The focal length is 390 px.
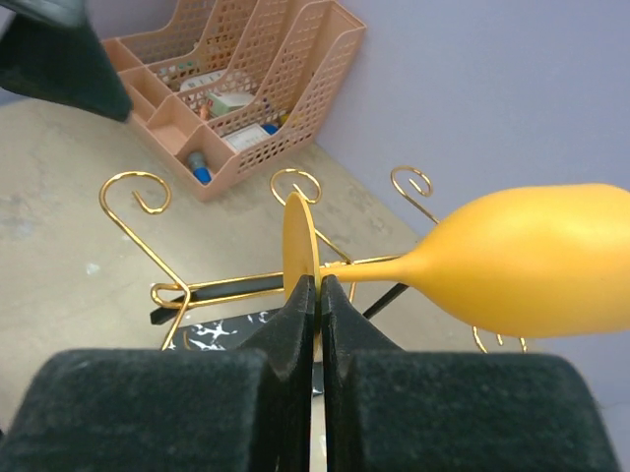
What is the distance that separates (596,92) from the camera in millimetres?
535

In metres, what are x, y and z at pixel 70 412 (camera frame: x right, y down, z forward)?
(-0.021, 0.014, 0.032)

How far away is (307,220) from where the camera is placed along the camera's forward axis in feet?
0.522

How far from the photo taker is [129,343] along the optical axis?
1.679 feet

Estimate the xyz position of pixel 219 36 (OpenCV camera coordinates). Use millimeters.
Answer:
(-205, -409, 766)

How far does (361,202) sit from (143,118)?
17.72 inches

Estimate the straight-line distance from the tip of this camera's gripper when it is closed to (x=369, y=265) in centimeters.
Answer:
3.6

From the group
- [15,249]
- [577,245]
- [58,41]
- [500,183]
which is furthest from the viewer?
[500,183]

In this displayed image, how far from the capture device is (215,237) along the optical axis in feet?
2.123

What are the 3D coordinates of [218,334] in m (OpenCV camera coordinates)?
(-0.146, 0.132, 0.542)

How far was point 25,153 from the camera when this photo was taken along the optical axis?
1.974 feet

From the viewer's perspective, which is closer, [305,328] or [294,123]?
[305,328]

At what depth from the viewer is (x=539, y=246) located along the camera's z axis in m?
0.160

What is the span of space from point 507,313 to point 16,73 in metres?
0.273

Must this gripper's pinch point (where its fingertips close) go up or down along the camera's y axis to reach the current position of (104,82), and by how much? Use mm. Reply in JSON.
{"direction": "up", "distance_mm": 104}

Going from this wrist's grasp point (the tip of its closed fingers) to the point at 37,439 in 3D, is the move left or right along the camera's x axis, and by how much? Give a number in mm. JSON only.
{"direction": "left", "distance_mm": 21}

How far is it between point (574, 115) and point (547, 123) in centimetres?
3.6

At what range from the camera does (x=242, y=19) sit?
0.780 m

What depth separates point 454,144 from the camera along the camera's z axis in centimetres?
69.3

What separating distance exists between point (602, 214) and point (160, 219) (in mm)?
602

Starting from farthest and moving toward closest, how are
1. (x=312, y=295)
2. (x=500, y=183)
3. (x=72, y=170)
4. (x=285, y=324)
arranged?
(x=500, y=183) → (x=72, y=170) → (x=312, y=295) → (x=285, y=324)

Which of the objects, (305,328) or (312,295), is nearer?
(305,328)

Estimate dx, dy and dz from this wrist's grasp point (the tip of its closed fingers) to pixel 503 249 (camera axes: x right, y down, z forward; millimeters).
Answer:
(79, -12, 14)

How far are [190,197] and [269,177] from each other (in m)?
0.162

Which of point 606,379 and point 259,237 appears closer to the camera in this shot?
point 259,237

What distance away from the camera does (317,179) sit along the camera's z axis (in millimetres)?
812

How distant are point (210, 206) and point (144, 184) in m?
0.114
